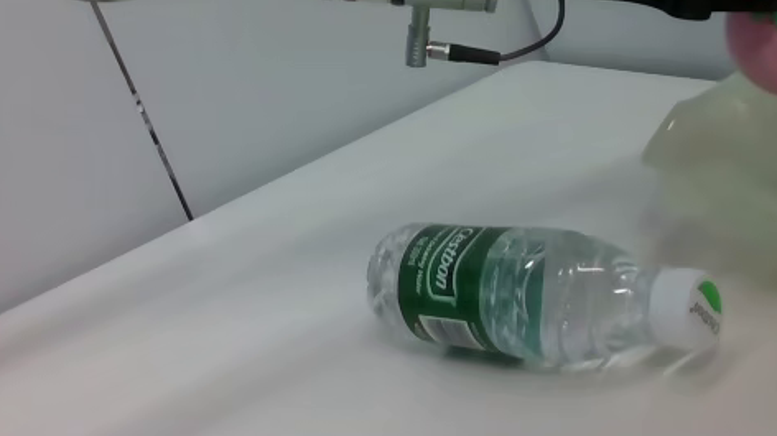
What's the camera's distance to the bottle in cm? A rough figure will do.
44
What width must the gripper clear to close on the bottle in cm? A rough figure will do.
6
